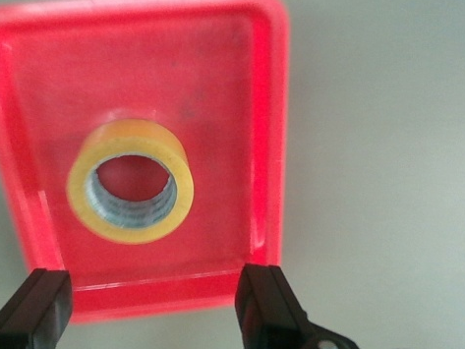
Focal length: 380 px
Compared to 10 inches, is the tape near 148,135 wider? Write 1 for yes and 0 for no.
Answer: 0
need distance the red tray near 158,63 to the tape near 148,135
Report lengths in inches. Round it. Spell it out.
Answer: Three inches.
